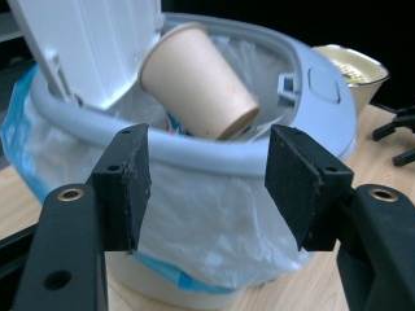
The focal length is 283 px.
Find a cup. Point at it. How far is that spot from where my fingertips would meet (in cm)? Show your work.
Where the fingertips would meet: pixel (214, 160), depth ≈ 11.2 cm
Cup: pixel (199, 80), depth ≈ 20.5 cm
Ahead = object depth - fingertip depth = 20.5 - 11.2 = 9.3 cm
Right of the fingertips ≈ -0.2 cm
Down from the fingertips ≈ -5.6 cm
Total distance = √(ahead² + right² + down²) = √(9.3² + (-0.2)² + (-5.6)²) = 10.9 cm
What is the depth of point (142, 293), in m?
0.321
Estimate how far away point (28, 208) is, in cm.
39.7
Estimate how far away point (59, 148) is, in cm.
15.6
